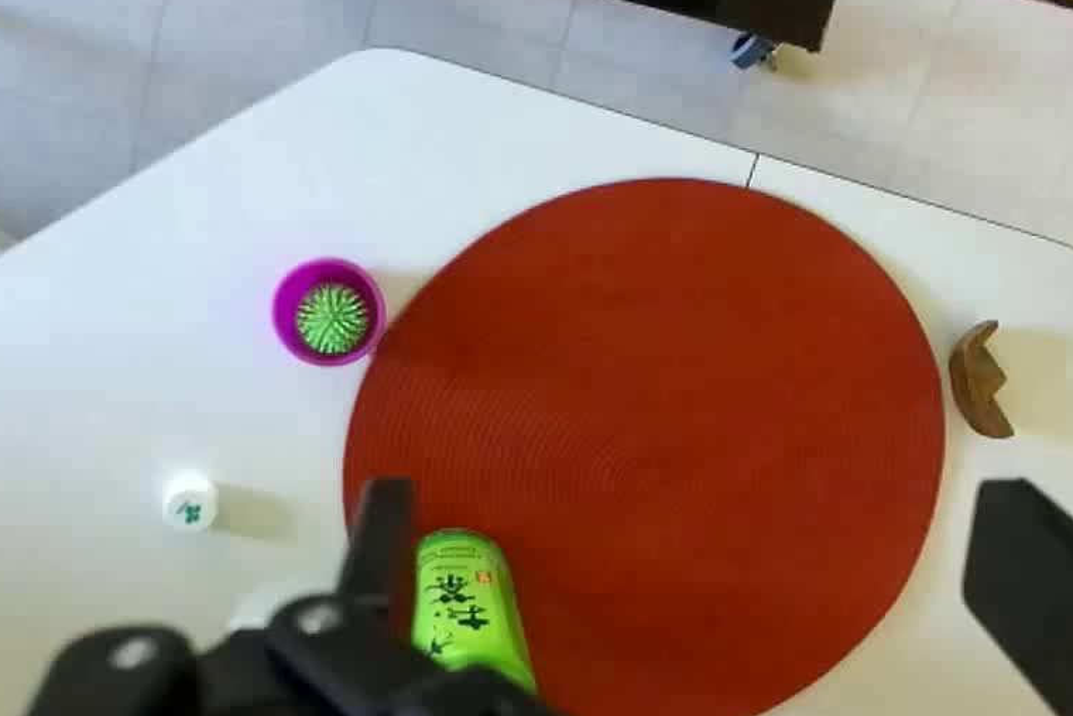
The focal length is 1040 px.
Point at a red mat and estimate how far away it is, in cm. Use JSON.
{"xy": [643, 430], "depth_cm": 61.2}
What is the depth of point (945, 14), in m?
1.248
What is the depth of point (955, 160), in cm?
130.2
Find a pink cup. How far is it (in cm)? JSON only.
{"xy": [285, 318], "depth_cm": 55.0}
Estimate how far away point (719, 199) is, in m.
0.570
